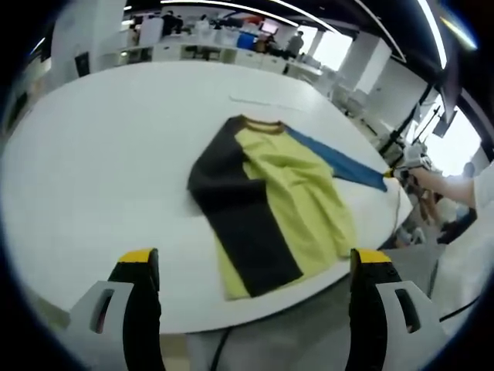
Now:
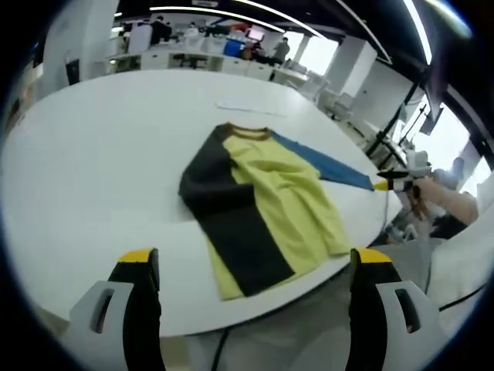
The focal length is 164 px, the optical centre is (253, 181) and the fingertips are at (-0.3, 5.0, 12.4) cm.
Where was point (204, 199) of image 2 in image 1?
[213, 194]
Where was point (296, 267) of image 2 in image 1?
[305, 268]
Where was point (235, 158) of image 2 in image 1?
[247, 151]
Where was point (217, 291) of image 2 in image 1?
[222, 291]
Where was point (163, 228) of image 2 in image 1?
[170, 224]
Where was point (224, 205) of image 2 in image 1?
[234, 201]
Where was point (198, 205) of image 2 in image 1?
[207, 200]
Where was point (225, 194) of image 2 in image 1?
[236, 189]
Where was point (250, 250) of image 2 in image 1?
[259, 249]
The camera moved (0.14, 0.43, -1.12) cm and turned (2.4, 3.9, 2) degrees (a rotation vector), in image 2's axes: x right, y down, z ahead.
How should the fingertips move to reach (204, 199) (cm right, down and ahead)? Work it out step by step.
Match in image 1: (213, 194)
Lens distortion: small
With the camera's turn undone = (213, 194) rotated by (-2.4, -3.9, -2) degrees = (201, 203)
Parallax in y = 203 - 199 = 4 px, too small to triangulate
Depth ≈ 23.6 cm
Right of the camera ≈ -7.4 cm
Down from the camera ≈ 2.6 cm
From the fingertips = (right, down, depth) - fingertips = (-7.4, 2.6, 23.6) - (-0.3, 5.0, 12.4) = (-7.1, -2.4, 11.2) cm
Would the fingertips close on that exact spot? no
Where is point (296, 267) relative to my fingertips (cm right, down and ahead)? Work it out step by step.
Match in image 1: (305, 268)
Lens distortion: too large to triangulate
Depth ≈ 23.3 cm
Right of the camera ≈ 6.8 cm
Down from the camera ≈ 13.9 cm
From the fingertips = (right, down, depth) - fingertips = (6.8, 13.9, 23.3) - (-0.3, 5.0, 12.4) = (7.1, 8.9, 10.9) cm
Would the fingertips close on that exact spot? no
